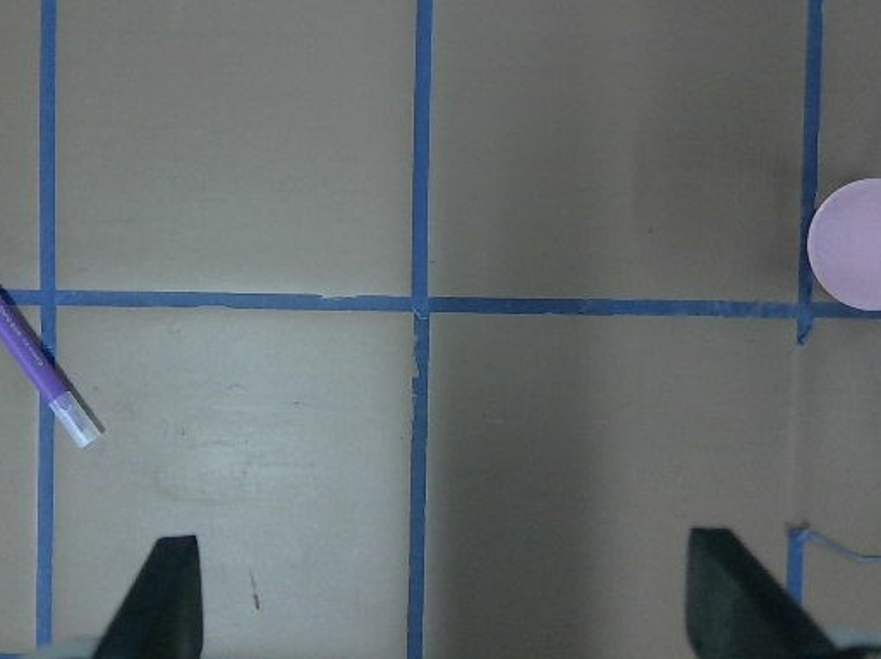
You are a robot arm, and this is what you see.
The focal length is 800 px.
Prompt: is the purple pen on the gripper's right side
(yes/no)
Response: no

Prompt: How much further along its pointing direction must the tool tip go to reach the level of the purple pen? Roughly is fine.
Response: 35cm in the pointing direction.

